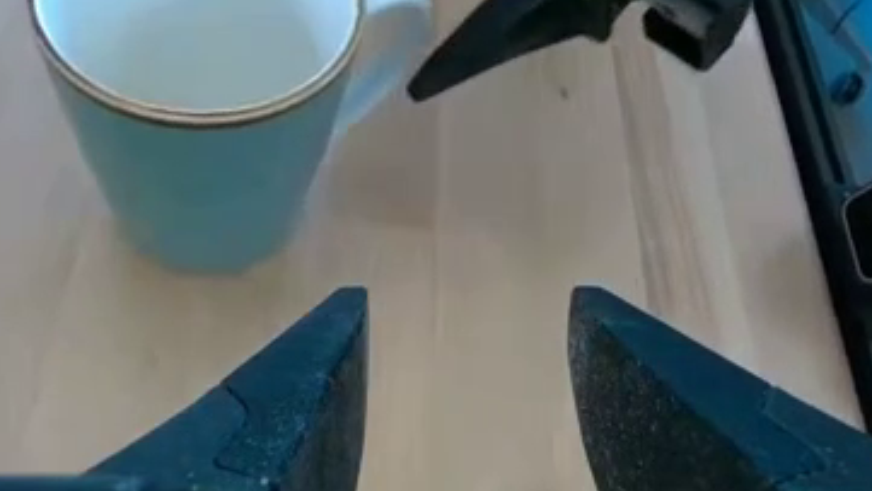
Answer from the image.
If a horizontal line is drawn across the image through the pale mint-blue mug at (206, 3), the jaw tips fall below it.
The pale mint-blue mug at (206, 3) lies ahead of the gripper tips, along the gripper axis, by 14.3 cm.
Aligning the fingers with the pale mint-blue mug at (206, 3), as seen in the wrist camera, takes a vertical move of 2.5 cm up.
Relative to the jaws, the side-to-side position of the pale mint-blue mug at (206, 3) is 6.7 cm to the left.
